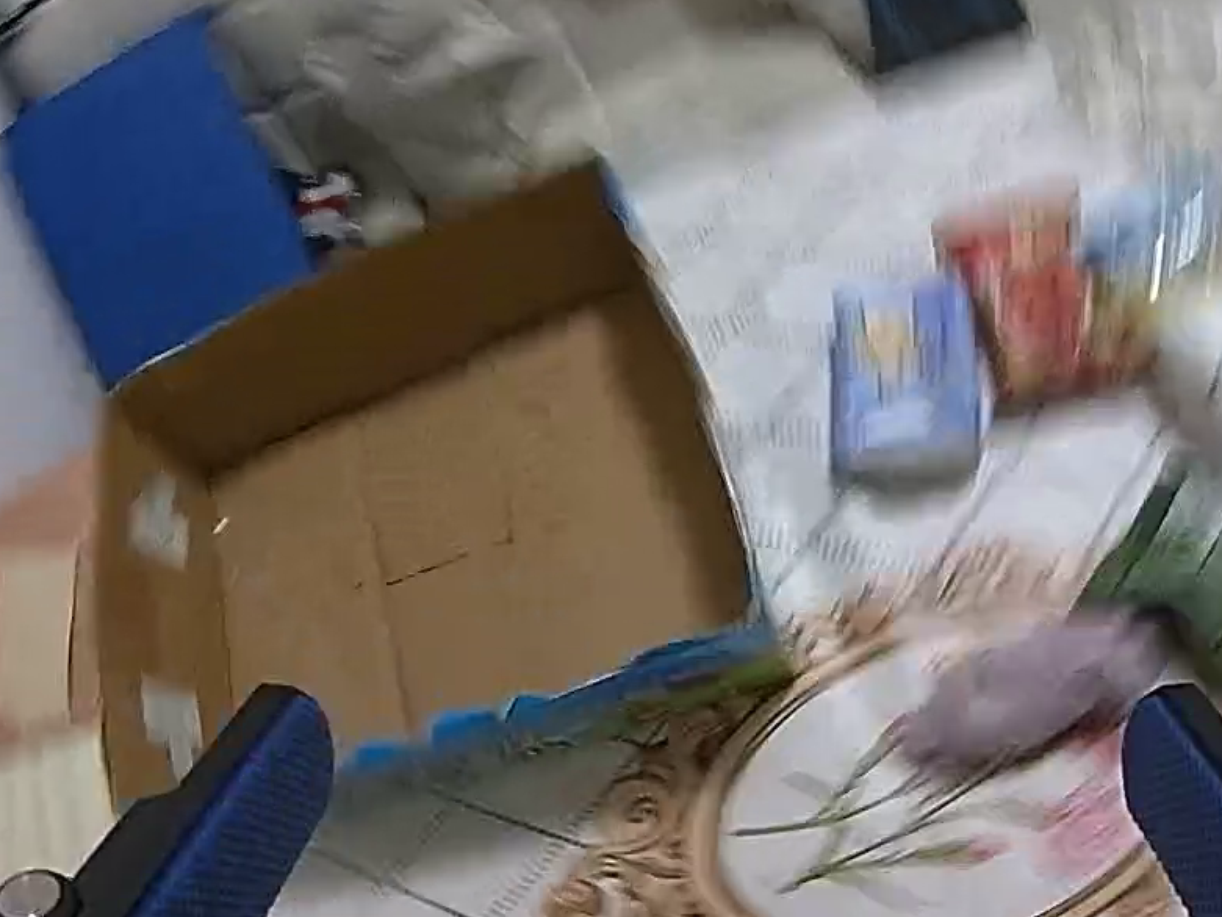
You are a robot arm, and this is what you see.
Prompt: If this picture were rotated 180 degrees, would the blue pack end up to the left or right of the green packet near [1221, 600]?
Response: right

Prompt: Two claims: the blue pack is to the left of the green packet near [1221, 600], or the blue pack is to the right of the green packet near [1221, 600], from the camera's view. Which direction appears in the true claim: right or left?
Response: left

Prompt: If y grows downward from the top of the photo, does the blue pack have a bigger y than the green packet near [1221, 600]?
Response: no

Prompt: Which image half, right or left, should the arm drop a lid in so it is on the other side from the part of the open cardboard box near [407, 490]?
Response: right

